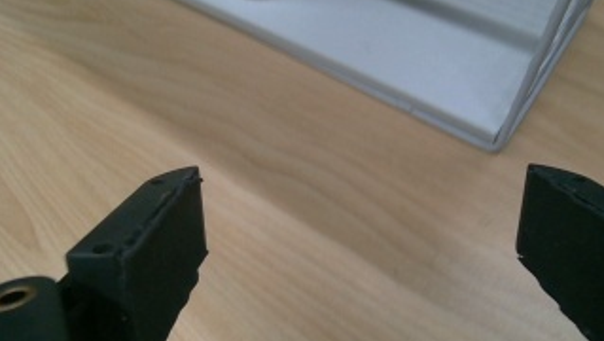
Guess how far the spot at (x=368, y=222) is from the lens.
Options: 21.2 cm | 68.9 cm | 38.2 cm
21.2 cm
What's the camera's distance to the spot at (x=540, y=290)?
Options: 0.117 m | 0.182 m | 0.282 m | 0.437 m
0.182 m
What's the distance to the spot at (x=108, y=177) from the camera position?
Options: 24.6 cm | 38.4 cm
24.6 cm
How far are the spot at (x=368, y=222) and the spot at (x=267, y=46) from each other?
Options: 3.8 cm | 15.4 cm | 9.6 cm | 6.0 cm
15.4 cm
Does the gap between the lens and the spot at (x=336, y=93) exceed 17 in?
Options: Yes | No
No
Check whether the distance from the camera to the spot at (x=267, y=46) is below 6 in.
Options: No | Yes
No
